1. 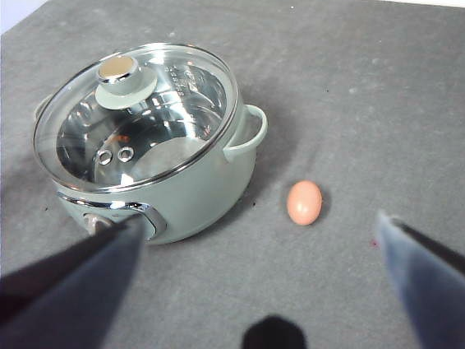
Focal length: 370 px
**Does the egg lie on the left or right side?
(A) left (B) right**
B

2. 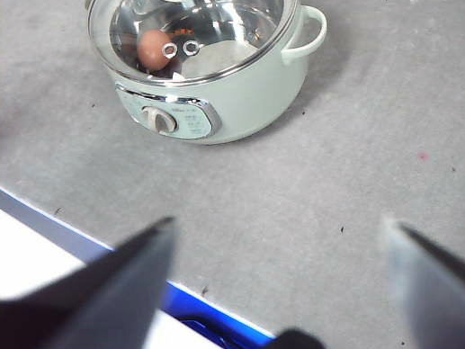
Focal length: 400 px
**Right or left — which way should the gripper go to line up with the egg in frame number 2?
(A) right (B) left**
B

